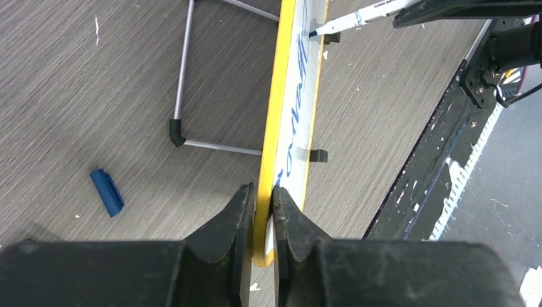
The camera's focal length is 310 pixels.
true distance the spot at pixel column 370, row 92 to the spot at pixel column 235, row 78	19 cm
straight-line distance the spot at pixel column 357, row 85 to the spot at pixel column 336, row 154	9 cm
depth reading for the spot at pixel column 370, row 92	40 cm
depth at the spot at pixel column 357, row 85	39 cm
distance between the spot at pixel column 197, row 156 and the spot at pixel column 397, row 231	30 cm
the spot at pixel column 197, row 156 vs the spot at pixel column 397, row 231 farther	the spot at pixel column 397, row 231
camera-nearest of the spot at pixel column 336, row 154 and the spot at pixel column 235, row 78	the spot at pixel column 235, row 78
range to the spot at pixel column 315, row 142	37 cm
